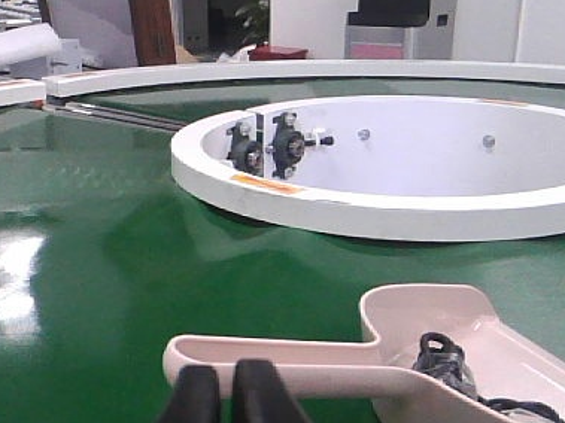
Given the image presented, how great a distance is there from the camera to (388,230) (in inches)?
27.13

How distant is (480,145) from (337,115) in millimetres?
231

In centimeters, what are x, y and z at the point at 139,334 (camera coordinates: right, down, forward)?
(-10.2, 8.8, 51.8)

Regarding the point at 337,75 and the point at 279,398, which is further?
the point at 337,75

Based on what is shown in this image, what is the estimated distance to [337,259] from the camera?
0.656m

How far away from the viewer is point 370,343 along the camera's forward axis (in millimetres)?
379

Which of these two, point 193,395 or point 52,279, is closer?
point 193,395

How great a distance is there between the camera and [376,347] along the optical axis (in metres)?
0.379

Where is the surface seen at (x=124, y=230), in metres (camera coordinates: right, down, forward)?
(-0.157, 0.019, 0.721)

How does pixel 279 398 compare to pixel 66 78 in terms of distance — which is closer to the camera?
pixel 279 398

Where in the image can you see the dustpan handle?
(276, 361)

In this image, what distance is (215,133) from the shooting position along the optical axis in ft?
3.315

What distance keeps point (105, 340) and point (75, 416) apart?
0.092 metres

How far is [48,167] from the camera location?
0.937m

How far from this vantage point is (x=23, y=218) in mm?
743

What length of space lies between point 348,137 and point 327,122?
0.147ft

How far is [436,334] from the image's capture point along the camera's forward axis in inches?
18.48

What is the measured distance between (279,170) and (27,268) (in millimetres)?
602
